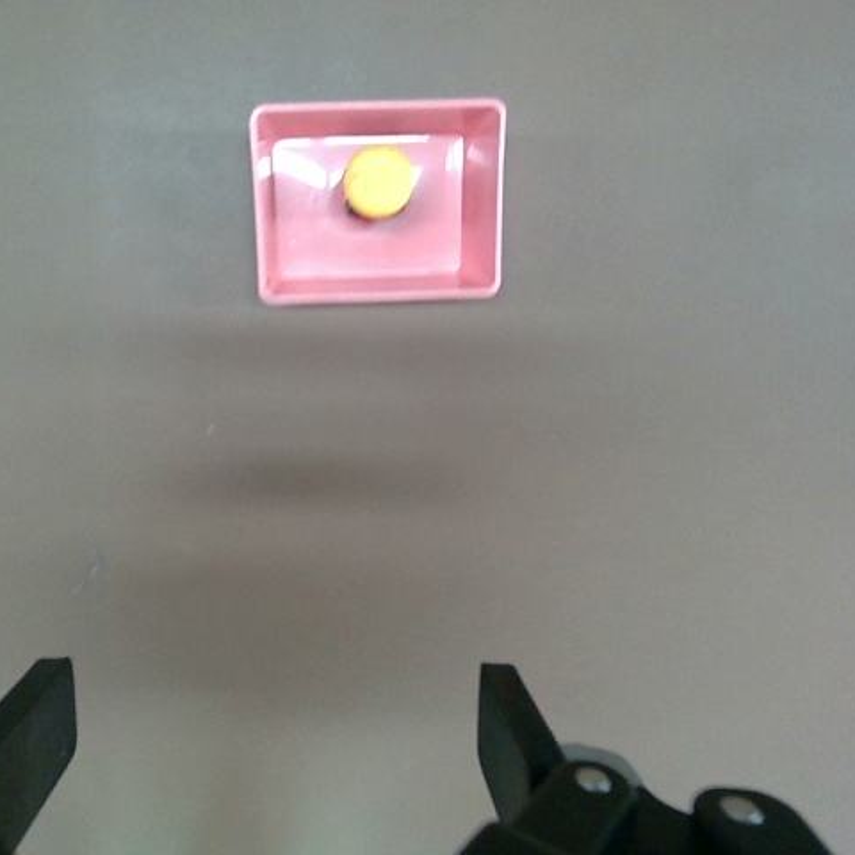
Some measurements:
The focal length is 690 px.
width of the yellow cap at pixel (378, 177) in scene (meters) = 0.040
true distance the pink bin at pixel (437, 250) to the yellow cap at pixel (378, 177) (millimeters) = 87
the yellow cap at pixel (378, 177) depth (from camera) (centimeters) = 40.0
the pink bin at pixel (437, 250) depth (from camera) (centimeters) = 47.0
